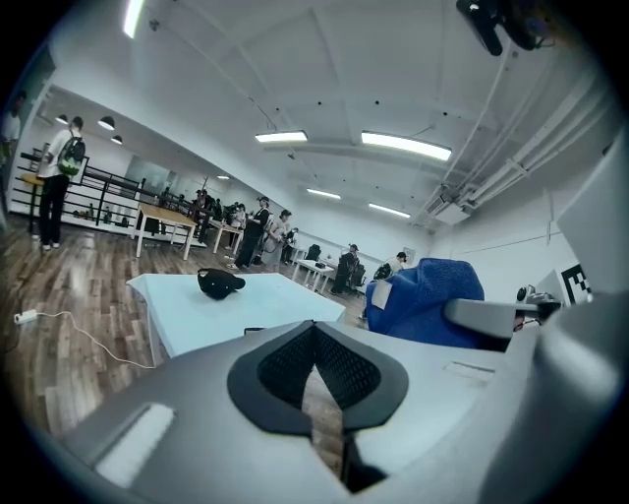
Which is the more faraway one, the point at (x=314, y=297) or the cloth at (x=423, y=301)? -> the point at (x=314, y=297)
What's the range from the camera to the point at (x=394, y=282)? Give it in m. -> 0.152 m
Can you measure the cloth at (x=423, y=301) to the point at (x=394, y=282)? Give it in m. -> 0.037 m
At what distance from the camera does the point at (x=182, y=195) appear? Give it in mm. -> 4734 mm
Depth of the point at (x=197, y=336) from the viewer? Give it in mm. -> 382 mm
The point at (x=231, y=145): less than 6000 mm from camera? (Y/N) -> Y
